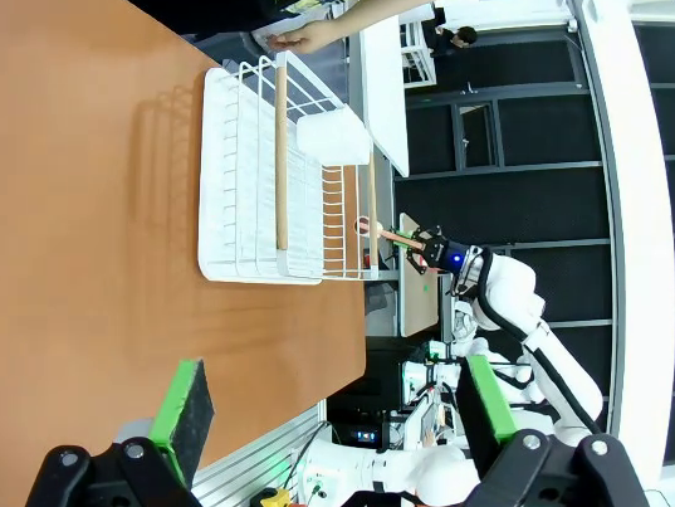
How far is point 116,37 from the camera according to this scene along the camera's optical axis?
0.443 metres

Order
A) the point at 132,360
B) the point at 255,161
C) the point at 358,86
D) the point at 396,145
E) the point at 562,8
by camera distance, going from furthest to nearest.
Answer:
the point at 562,8 > the point at 396,145 > the point at 358,86 > the point at 255,161 > the point at 132,360

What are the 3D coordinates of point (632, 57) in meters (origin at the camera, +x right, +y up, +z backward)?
(2.669, 1.738, -3.221)

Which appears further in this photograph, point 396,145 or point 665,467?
point 665,467

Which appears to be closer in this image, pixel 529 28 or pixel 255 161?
pixel 255 161

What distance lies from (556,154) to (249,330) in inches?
148.06

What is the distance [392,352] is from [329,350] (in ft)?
4.185

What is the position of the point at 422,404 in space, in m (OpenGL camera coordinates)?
(0.471, -0.831, -2.391)

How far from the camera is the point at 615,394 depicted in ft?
10.612

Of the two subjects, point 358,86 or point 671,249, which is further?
point 671,249

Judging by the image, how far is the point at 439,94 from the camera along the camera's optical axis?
4077 millimetres

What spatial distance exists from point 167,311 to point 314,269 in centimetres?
45.0

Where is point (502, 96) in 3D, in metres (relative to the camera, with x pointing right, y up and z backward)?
(1.530, 1.444, -3.862)

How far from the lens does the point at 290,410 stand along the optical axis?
818mm

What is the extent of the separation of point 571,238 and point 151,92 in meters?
3.808

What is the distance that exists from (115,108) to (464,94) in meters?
4.042

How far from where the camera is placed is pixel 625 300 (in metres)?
3.212

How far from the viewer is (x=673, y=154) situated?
10.378 feet

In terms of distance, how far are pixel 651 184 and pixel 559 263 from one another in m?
1.076

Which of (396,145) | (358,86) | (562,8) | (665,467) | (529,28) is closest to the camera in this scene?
(358,86)

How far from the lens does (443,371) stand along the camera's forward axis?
7.580 feet

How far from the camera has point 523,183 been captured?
376.8 centimetres

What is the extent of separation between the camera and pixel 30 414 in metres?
0.327
